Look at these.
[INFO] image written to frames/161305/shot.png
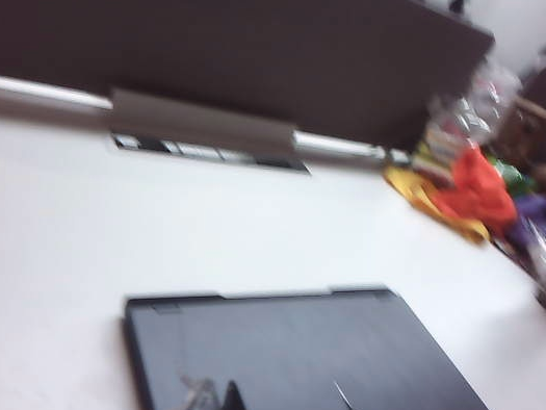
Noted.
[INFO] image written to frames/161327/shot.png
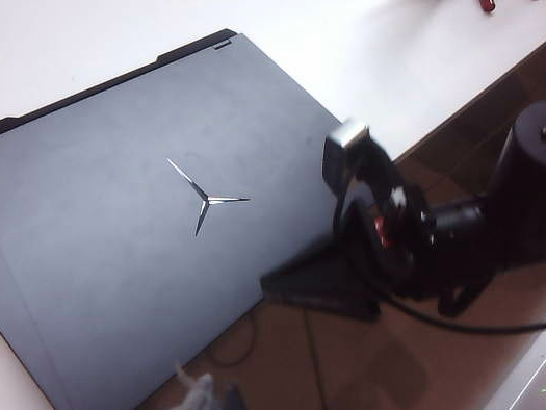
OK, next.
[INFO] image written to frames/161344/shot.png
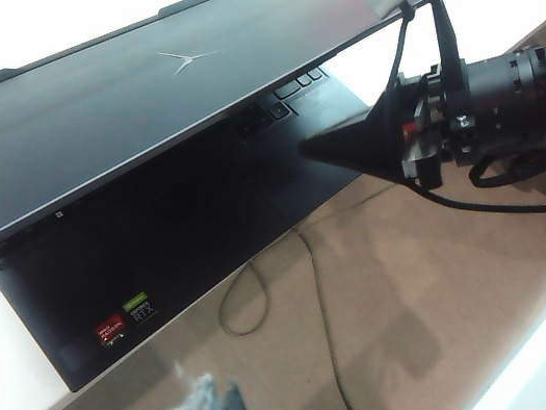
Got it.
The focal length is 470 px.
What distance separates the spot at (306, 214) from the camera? 39.6 cm
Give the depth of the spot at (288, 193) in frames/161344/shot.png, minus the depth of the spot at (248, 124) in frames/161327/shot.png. -6.8 cm
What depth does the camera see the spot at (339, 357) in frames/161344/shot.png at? 117.7 cm
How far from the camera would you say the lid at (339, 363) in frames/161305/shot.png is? 48.9 cm
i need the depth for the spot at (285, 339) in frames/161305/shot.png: 48.3 cm
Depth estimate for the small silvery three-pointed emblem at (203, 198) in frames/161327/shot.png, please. 40.9 cm
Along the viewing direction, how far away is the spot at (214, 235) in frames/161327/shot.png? 39.2 cm
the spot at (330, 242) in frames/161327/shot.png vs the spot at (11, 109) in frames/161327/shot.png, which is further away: the spot at (11, 109) in frames/161327/shot.png
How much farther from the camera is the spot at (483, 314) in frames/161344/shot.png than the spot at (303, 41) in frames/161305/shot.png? 50.1 cm
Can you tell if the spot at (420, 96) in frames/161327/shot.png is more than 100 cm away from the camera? no
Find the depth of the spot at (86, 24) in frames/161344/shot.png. 47.3 cm
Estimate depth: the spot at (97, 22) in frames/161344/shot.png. 47.8 cm
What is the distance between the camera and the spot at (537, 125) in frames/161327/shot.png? 28.2 cm
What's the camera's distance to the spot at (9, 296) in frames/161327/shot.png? 32.4 cm
